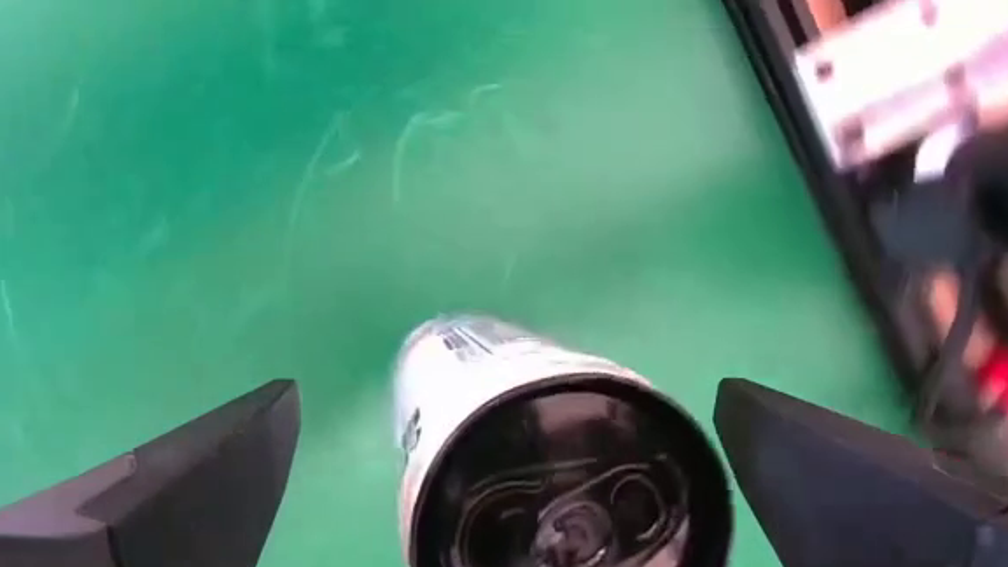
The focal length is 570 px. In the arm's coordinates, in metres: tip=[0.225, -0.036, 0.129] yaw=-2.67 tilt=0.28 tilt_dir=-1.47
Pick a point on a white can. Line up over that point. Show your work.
White can: at (545, 476)
Where the gripper would land: (523, 413)
Error right in the image: about 0.003 m
Error up in the image: about -0.011 m
Image right, in the arm's axes = (cos(yaw), sin(yaw)) = (cos(-2.67), sin(-2.67)) = (-0.891, -0.454)
Image up, in the arm's axes = (-sin(yaw), cos(yaw)) = (0.454, -0.891)
Move = error right * image right + error up * image up = 0.003 * (-0.891, -0.454) + (-0.011) * (0.454, -0.891) = (-0.008, 0.008) m
Goal = tip + move = (0.225, -0.036) + (-0.008, 0.008) = (0.217, -0.028) m
Distance to move = sqrt((-0.008)^2 + 0.008^2) = 0.011 m
Lined up to begin with (within 0.02 m)? 0.011 < 0.02, so yes
